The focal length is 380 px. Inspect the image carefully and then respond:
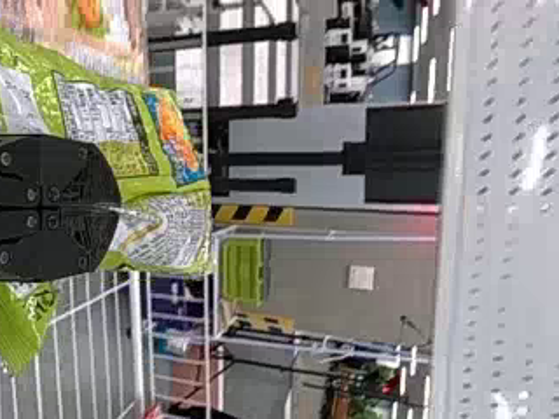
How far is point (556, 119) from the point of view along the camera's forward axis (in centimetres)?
34.3

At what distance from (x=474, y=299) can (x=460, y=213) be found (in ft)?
0.28

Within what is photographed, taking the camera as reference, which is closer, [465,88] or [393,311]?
[465,88]

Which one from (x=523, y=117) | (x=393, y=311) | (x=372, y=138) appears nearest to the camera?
(x=523, y=117)

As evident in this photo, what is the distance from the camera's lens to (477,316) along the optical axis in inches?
14.90

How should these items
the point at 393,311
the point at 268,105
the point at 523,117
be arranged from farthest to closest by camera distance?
the point at 393,311
the point at 268,105
the point at 523,117

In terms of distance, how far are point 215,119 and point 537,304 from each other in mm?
1473

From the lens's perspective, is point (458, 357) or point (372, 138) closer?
point (458, 357)

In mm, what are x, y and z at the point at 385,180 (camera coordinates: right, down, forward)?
(350, -97, 1302)

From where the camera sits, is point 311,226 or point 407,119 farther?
point 311,226

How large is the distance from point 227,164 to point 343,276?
3.352ft

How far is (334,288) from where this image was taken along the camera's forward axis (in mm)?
2084

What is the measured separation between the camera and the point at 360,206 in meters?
2.03

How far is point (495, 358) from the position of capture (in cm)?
38.1

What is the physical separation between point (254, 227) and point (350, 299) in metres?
0.65

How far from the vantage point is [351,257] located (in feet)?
6.72

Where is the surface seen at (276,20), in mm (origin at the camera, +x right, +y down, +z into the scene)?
(-13, -777, 1545)

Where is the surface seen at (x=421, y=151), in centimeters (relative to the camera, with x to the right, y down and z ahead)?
(44.4, -18.4, 122.8)

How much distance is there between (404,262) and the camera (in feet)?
6.53

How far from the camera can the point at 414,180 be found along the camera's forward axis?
128.5 centimetres

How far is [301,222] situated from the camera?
2.15m

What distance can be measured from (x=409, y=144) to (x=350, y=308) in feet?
3.64

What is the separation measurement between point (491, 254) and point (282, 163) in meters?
1.00
